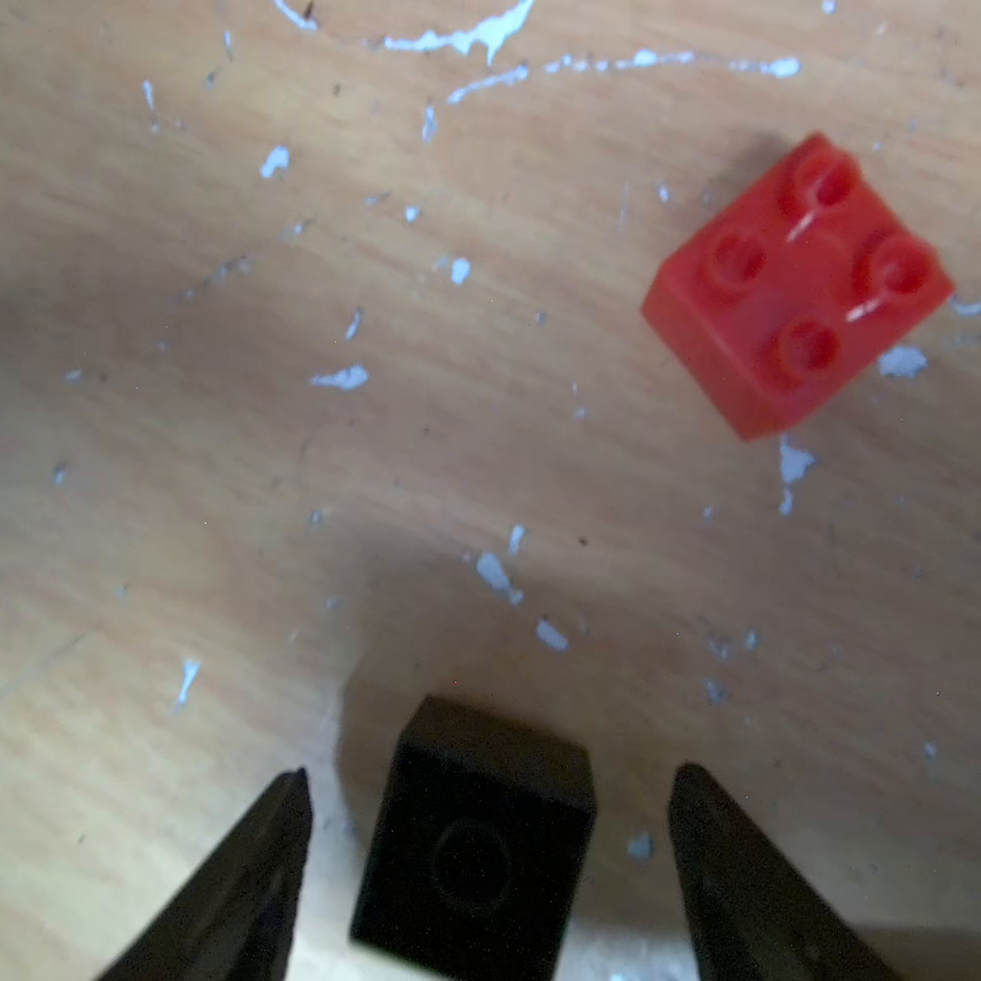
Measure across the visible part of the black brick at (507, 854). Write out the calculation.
Actual span ≈ 3.2 cm
Edge pixels: (378, 820), (579, 873)
Apparent span = √((579 - 378)² + (873 - 820)²) = 208 px
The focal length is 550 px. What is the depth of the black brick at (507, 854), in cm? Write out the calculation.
Distance from the camera = focal length × actual span / apparent span = 550 × 3.2 / 208 = 8.5 cm
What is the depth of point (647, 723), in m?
0.10
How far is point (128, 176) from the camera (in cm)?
11.9
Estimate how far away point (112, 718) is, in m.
0.12
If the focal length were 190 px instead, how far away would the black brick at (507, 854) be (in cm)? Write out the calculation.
Distance from the camera = focal length × actual span / apparent span = 190 × 3.2 / 208 = 2.9 cm
